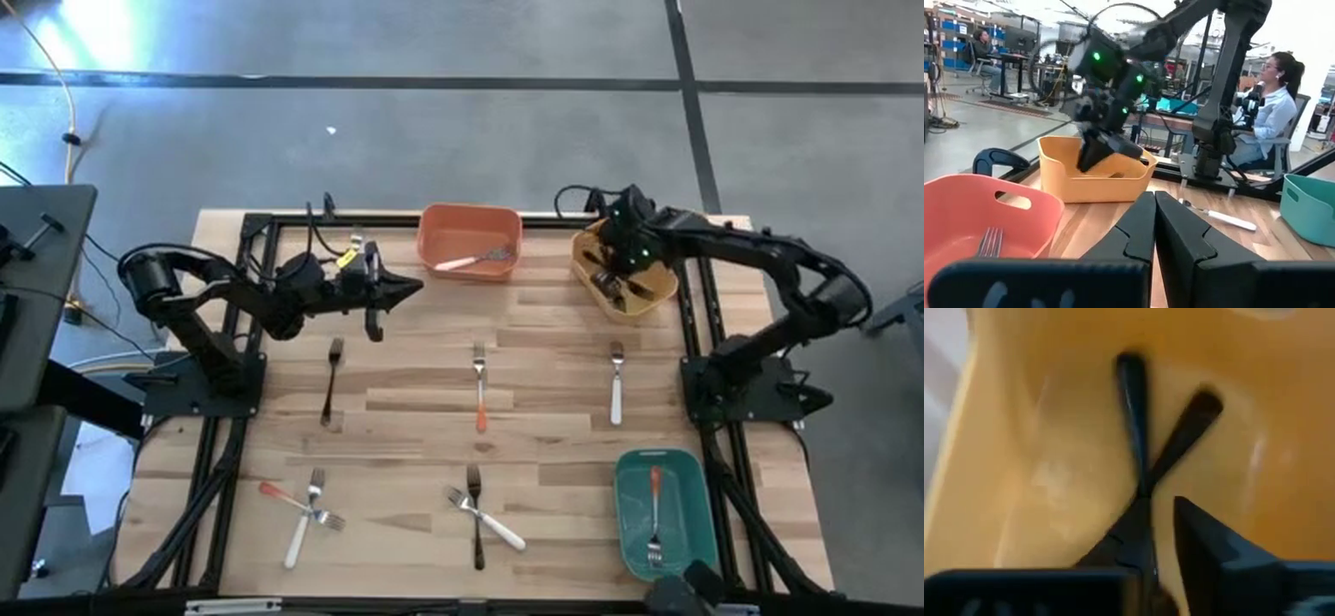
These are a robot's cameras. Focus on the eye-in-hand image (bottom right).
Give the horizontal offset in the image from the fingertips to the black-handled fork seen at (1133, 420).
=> Probably 1.2 cm left.
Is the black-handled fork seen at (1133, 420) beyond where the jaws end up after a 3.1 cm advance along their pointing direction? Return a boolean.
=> True
